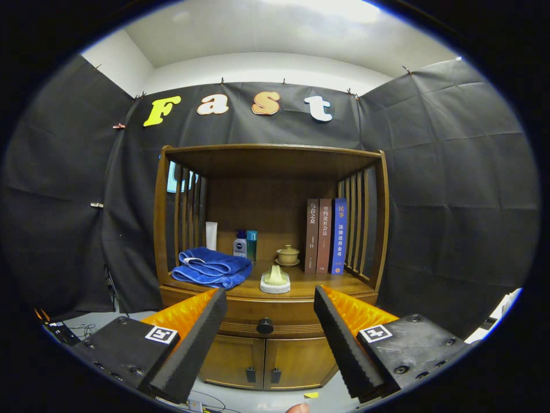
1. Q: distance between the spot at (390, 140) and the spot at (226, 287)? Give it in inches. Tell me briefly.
Close to 49.6 inches.
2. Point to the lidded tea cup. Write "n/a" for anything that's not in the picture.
(289, 255)
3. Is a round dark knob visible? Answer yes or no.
Yes
